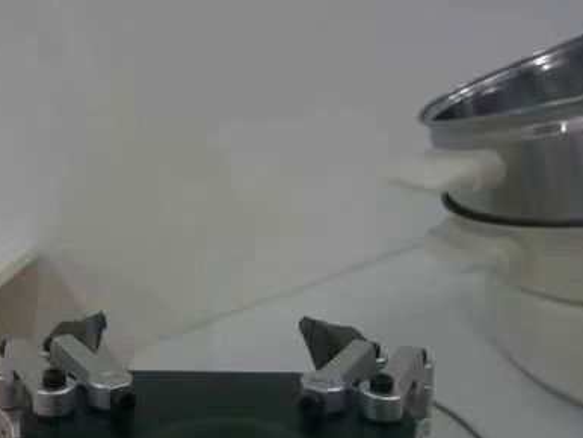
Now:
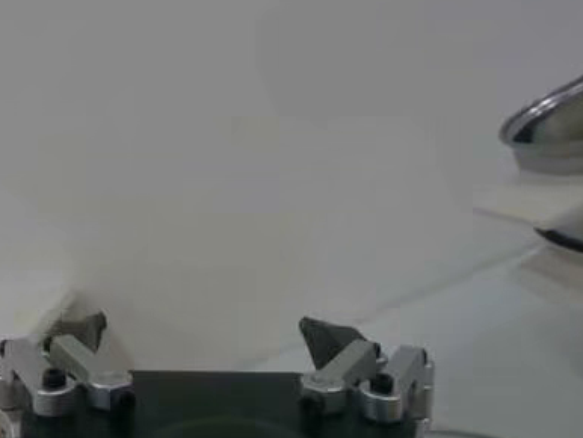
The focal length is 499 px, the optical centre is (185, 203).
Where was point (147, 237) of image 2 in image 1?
[104, 203]
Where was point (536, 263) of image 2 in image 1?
[439, 230]
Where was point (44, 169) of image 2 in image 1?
[7, 132]
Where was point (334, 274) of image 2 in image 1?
[280, 246]
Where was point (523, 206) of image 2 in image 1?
[423, 175]
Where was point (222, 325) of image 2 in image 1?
[173, 290]
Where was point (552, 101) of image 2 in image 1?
[469, 91]
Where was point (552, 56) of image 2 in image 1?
[488, 52]
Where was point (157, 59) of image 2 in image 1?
[121, 31]
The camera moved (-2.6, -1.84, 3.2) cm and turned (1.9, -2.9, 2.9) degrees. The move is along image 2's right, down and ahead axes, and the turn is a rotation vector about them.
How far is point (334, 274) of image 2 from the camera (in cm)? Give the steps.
In image 1: (280, 246)
Lens distortion: small
With the camera's turn undone = (280, 246) rotated by (-1.9, 2.9, -2.9) degrees = (309, 258)
Shift in x = 309 - 334 = -25 px
Pixels from centre = 309 - 185 = 124 px
Depth = (focal length * move right - pixels from centre * move ahead) / shift = (499 * (-2.6) - 124 * 3.2) / (-25) = (-1297.4 - 396.8) / (-25) = -1694.2 / (-25) = 67.8 cm
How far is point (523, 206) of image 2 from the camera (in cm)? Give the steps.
In image 1: (423, 175)
Lens distortion: small
With the camera's turn undone = (423, 175) rotated by (-1.9, 2.9, -2.9) degrees = (453, 178)
Shift in x = 453 - 523 = -70 px
Pixels from centre = 453 - 185 = 268 px
Depth = (focal length * move right - pixels from centre * move ahead) / shift = (499 * (-2.6) - 268 * 3.2) / (-70) = (-1297.4 - 857.6) / (-70) = -2155 / (-70) = 30.8 cm
